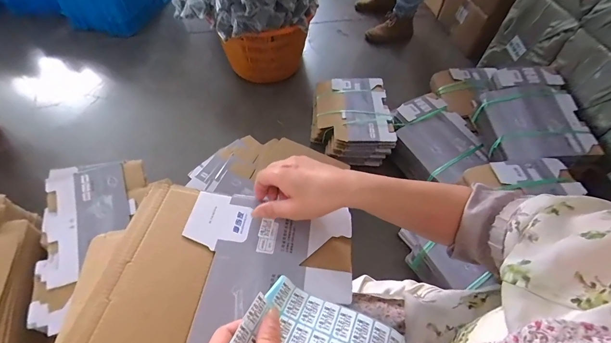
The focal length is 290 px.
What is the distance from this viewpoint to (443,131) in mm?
1022

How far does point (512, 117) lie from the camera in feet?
2.846

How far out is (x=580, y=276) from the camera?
21.9 centimetres

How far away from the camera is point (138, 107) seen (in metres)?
1.435

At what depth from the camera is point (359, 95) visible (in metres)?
1.117

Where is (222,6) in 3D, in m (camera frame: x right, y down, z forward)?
(-0.293, -0.582, 1.028)

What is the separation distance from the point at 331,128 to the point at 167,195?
2.367ft

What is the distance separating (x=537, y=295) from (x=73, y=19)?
2126 millimetres

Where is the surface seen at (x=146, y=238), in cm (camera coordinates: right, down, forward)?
(-18.5, 7.8, 34.1)

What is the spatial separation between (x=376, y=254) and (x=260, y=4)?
3.032 feet

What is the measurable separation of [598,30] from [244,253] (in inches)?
44.20

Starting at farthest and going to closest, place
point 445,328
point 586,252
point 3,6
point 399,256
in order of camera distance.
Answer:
point 3,6, point 399,256, point 445,328, point 586,252

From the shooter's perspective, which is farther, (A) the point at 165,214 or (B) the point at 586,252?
(A) the point at 165,214

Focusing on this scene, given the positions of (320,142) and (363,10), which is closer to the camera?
(320,142)

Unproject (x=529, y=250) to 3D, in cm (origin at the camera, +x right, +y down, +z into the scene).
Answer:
(20.4, 7.2, 26.7)

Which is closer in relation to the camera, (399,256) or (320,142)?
(399,256)

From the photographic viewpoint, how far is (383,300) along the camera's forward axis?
440 mm

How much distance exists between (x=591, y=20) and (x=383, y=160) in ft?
2.266

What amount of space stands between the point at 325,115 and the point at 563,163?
70.4 cm

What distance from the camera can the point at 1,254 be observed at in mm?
609

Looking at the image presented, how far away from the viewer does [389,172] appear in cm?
107.7

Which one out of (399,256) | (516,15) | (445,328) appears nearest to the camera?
(445,328)

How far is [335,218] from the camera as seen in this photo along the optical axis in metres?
0.387
